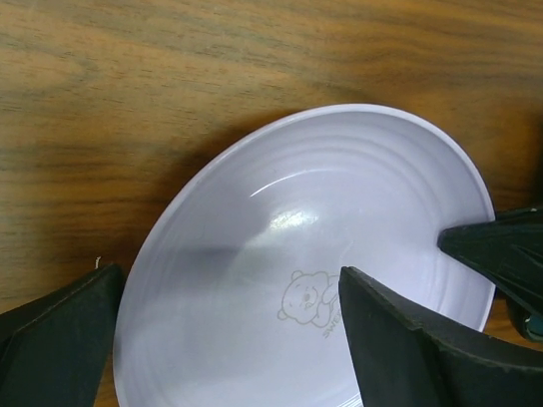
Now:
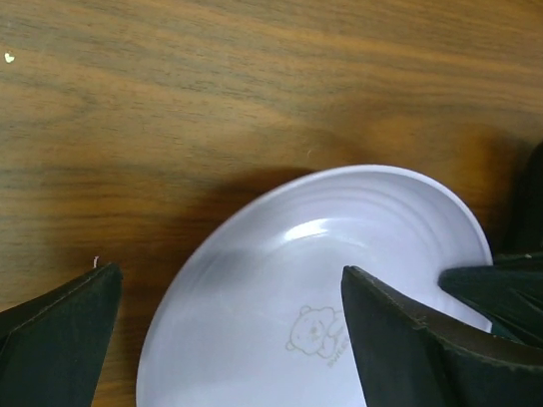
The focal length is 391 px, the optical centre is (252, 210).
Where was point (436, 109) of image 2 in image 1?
[481, 80]
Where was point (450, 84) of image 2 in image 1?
[499, 51]
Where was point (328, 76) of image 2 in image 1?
[363, 40]
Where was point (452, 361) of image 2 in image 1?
on the gripper
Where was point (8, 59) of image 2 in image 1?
out of view
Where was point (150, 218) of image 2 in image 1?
[160, 204]
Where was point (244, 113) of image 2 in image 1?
[267, 83]
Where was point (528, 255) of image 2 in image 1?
moved
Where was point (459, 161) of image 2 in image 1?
[503, 139]
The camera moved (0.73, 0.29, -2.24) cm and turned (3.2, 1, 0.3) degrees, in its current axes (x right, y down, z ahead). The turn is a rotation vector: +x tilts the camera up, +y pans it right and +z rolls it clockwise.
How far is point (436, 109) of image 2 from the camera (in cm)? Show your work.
Match in image 1: (481, 80)
Lens distortion: small
Without the rotation = (481, 80) rotated by (-3.2, -1, -0.3) degrees = (468, 104)
Disparity in x = 468 - 436 = 32 px
Pixels from centre = 468 - 252 = 216 px
Depth = (focal length · move right - pixels from centre · move ahead) / disparity = (391 · 0.73 - 216 · (-2.24)) / 32 = (285.43 - (-483.84)) / 32 = 769.27 / 32 = 24.0 cm
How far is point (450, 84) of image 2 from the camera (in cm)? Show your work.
Match in image 1: (499, 51)
Lens distortion: small
Without the rotation = (499, 51) rotated by (-3.2, -1, -0.3) degrees = (484, 76)
Disparity in x = 484 - 450 = 34 px
Pixels from centre = 484 - 252 = 232 px
Depth = (focal length · move right - pixels from centre · move ahead) / disparity = (391 · 0.73 - 232 · (-2.24)) / 34 = (285.43 - (-519.68)) / 34 = 805.11 / 34 = 23.7 cm
